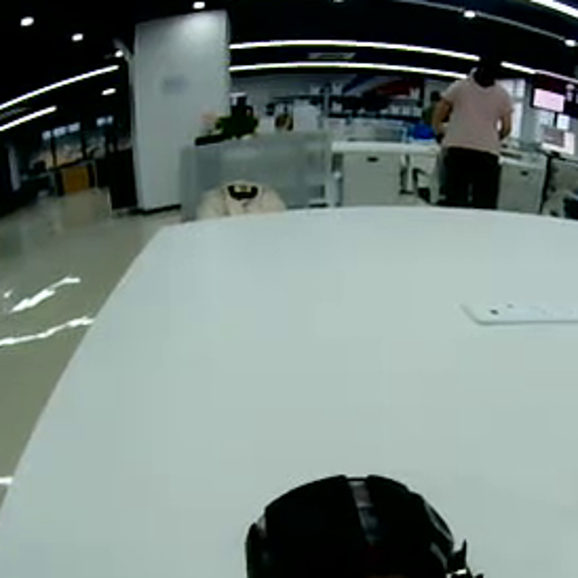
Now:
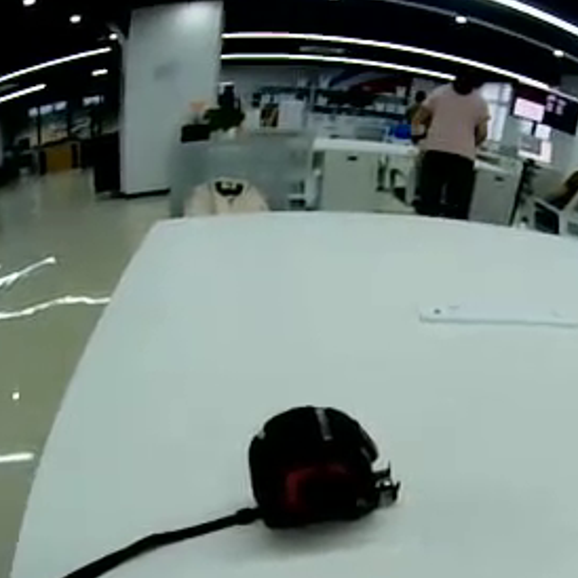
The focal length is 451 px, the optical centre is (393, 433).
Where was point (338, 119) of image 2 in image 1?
[354, 122]
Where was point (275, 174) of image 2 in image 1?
[293, 178]
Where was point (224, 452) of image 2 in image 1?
[222, 525]
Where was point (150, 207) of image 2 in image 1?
[169, 222]
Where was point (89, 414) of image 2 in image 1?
[54, 469]
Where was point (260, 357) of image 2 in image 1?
[273, 382]
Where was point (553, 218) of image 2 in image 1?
out of view
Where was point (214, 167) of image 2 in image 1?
[227, 172]
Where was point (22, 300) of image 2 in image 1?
[42, 322]
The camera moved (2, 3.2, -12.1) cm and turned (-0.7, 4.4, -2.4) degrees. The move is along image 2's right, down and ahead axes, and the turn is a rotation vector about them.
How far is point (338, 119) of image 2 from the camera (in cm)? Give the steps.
Same point in image 1: (354, 122)
Lens distortion: too large to triangulate
Depth ≈ 472.8 cm
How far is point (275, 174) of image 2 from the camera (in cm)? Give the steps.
Same point in image 1: (293, 178)
Lens distortion: too large to triangulate
Depth ≈ 144.4 cm
